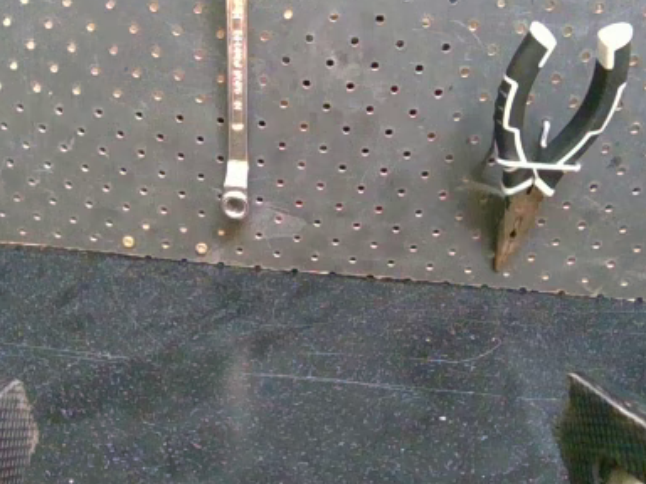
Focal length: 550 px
alignment move for the pegboard at (10, 32)? A rough figure will do. -> Left 0.18 m, then up 0.02 m
Are the gripper fingertips closer than 0.4 m to the pliers at (534, 165)? -> Yes
Ignoring left-right and up-down, how far ahead of the fingers along the gripper's pointing direction is the pegboard at (10, 32)? A rough figure will do. -> 0.26 m
